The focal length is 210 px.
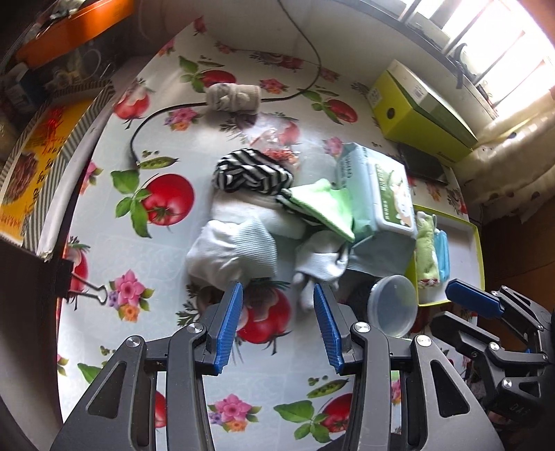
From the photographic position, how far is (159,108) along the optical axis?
253 mm

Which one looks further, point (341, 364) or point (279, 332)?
point (279, 332)

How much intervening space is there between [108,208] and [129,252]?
67 mm

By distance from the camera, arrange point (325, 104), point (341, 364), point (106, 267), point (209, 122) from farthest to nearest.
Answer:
1. point (325, 104)
2. point (209, 122)
3. point (106, 267)
4. point (341, 364)

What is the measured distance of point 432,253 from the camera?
0.827 feet

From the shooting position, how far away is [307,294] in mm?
195

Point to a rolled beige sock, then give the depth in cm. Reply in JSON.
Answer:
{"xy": [234, 97], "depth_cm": 25.2}

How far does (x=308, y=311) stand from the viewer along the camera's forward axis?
0.747 ft

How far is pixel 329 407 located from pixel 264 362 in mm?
112

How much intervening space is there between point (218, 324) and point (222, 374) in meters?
0.156

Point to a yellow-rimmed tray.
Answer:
(464,243)

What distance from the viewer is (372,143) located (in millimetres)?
346

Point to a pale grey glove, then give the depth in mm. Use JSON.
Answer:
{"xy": [318, 267], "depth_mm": 195}

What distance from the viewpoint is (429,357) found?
0.053 meters

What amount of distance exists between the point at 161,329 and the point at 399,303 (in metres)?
0.256

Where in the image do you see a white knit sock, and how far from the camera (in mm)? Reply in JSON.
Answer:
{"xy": [232, 250], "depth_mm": 190}

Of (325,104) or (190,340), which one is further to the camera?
(325,104)

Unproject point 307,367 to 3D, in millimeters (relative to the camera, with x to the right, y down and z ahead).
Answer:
(35, 154, 207)

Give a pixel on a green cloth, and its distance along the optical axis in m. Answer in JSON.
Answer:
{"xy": [322, 205], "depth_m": 0.207}

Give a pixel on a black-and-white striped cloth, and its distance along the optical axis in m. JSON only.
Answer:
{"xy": [253, 172], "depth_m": 0.213}

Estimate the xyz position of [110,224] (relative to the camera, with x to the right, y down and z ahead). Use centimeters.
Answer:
(-19.8, -1.0, 19.8)

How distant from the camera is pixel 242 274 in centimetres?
20.2

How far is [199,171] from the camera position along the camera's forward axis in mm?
246
